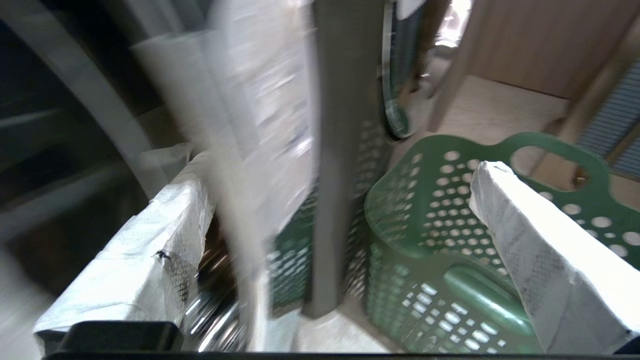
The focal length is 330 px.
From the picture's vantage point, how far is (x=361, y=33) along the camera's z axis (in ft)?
0.84

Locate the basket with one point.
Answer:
(434, 200)

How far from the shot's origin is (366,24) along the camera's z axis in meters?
0.26

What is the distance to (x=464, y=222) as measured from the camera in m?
0.60

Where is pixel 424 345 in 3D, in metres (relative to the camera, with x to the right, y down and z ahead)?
(0.149, 0.229, 0.454)

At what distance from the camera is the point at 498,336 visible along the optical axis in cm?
33.6

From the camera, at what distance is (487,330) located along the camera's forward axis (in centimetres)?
34.3

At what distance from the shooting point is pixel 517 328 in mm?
314

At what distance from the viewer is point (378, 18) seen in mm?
267

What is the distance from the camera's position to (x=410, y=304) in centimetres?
41.5
